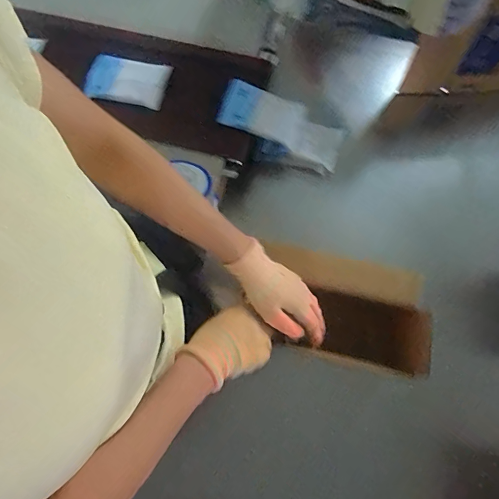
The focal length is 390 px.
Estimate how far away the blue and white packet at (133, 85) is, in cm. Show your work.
Opposite edges: (86, 74), (165, 89)
Physical size: about 14.2 cm
Size in pixels = sqrt((165 - 86)^2 + (89 - 74)^2) = 80 px
Distance from the camera = focal length * physical size / size in pixels = 390 * 14.2 / 80 = 69.2 cm
